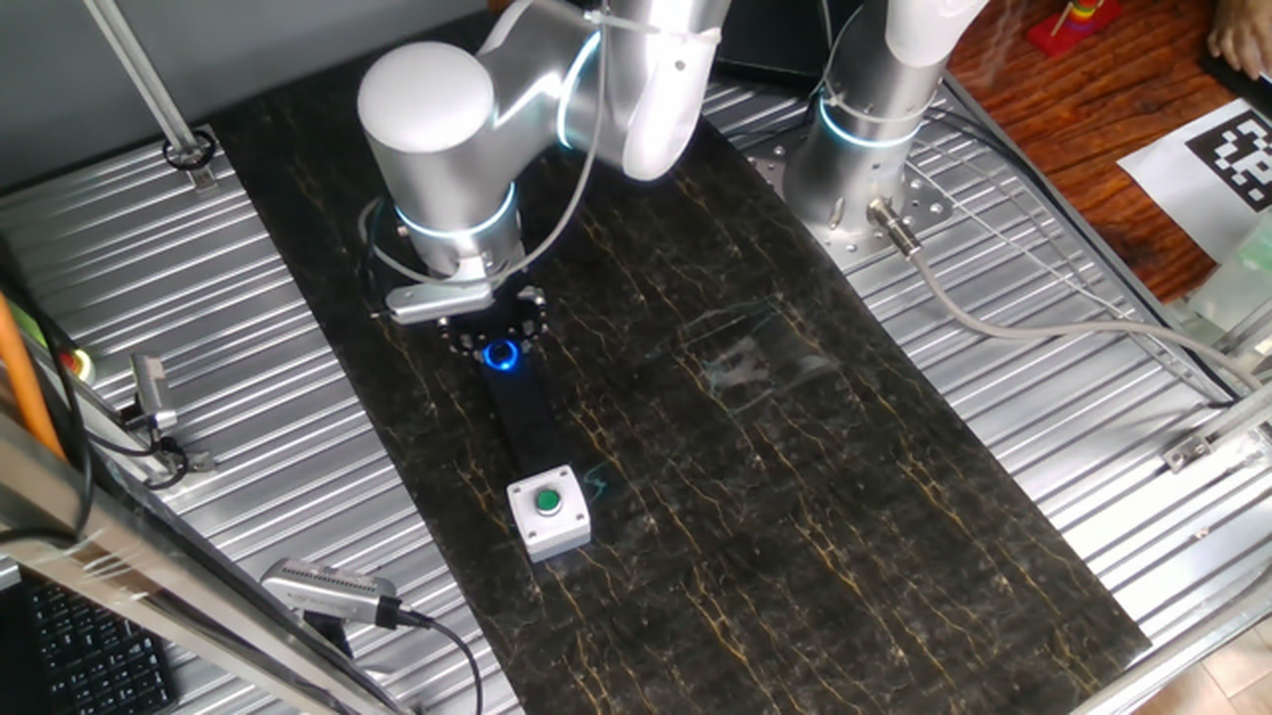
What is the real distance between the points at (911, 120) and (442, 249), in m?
0.590
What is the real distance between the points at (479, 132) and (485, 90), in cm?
3.1
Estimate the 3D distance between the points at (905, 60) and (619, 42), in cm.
42.0
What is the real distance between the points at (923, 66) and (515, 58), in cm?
50.6
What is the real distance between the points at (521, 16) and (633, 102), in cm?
11.3
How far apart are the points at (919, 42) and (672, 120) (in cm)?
38.9
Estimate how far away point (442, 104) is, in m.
0.615
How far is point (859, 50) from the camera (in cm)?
98.7
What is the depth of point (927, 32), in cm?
92.7
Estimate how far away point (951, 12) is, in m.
0.911
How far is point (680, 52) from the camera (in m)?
0.670
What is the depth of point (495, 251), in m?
0.789
